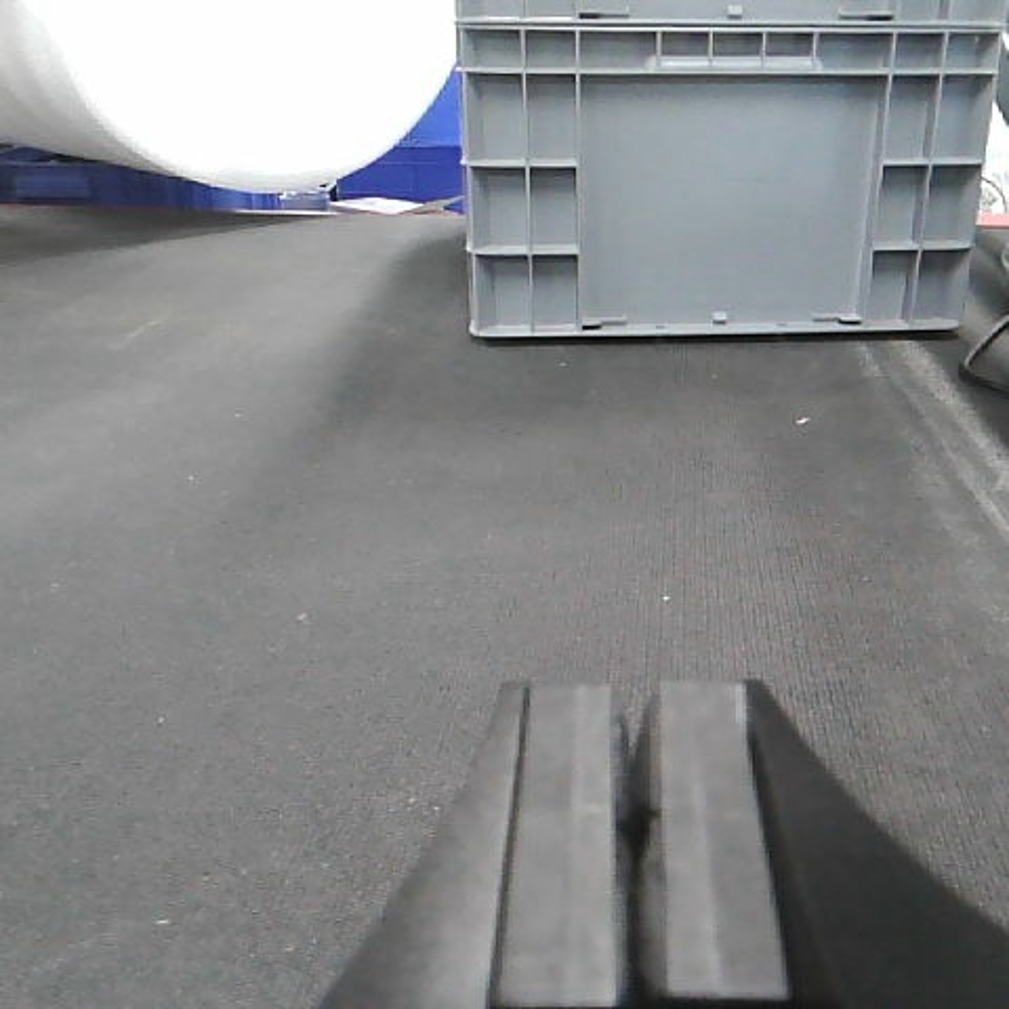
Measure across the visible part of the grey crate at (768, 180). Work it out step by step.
Actual span ~ 37.7 cm
Edge pixels: (469, 180), (978, 180)
Apparent span = 978 - 469 = 509 px
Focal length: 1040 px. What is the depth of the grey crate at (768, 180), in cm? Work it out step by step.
Distance = focal length * actual span / apparent span = 1040 * 37.7 / 509 = 77.0 cm
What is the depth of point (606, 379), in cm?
73.2
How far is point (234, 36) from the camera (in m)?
1.131
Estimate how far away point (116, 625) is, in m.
0.430
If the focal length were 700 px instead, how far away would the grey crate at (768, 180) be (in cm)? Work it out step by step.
Distance = focal length * actual span / apparent span = 700 * 37.7 / 509 = 51.8 cm
